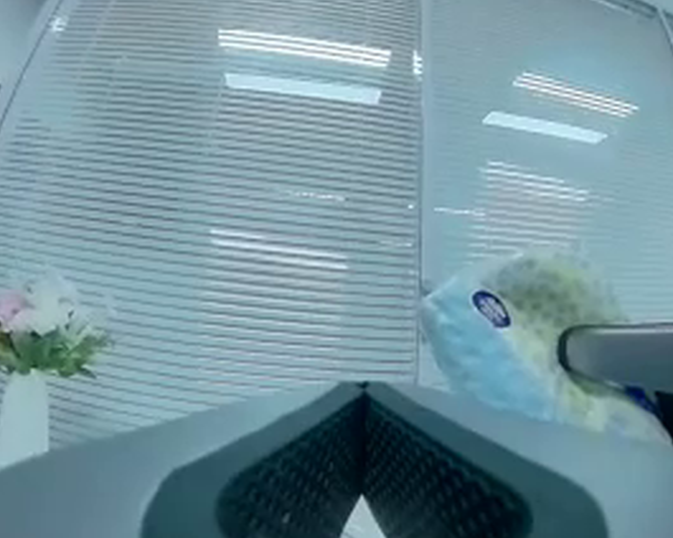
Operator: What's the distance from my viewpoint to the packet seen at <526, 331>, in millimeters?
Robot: Looks like 186 millimeters.
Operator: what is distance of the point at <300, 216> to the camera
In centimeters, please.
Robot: 84.5 centimeters.
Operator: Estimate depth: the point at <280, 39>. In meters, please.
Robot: Somewhere near 0.915 meters.
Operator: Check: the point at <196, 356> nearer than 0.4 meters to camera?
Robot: Nope
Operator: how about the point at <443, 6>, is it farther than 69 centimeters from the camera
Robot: Yep
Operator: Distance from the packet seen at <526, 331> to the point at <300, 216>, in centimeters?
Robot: That's roughly 69.8 centimeters.
